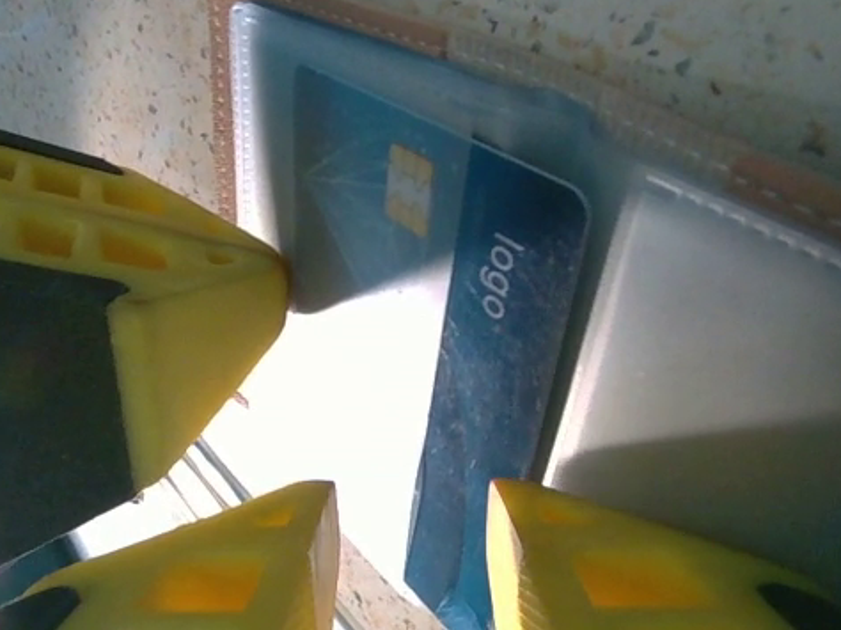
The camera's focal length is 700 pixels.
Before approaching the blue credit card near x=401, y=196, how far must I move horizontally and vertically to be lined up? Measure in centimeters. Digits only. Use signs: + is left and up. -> 0.2, 3.5
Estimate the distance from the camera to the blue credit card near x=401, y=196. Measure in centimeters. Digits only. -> 10.3
